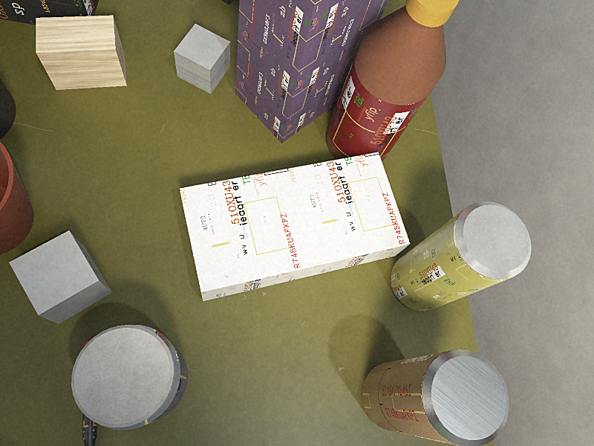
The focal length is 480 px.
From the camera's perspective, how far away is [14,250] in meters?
0.394

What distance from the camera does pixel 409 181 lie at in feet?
1.536

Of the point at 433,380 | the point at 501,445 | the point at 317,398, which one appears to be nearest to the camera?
the point at 433,380

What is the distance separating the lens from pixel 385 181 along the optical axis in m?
0.419

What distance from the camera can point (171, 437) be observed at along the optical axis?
0.365 m

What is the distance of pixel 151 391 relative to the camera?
0.283 m

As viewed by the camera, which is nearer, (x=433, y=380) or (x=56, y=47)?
(x=433, y=380)

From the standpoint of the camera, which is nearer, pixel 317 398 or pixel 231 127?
pixel 317 398

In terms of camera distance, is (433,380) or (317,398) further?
(317,398)

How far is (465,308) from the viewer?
43.3 cm

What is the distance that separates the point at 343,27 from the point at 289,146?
5.36 inches

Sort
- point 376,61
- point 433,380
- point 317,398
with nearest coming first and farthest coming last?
point 433,380
point 376,61
point 317,398

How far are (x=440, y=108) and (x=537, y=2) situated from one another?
33.0 centimetres

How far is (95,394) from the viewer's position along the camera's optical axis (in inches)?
10.95

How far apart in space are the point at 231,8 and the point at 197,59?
0.107 meters

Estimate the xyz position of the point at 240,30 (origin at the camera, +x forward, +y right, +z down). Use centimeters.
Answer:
(38.6, -4.5, -15.4)

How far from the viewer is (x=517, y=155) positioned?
2.501ft

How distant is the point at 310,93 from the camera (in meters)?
0.411

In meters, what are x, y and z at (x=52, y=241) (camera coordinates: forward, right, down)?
(0.356, -0.180, 0.014)

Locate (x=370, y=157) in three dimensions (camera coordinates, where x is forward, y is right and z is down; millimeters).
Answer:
(425, 64, -57)

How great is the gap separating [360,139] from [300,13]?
0.131 metres

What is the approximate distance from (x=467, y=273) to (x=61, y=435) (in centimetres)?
31.2

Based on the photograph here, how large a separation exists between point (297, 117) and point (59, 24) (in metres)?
0.217
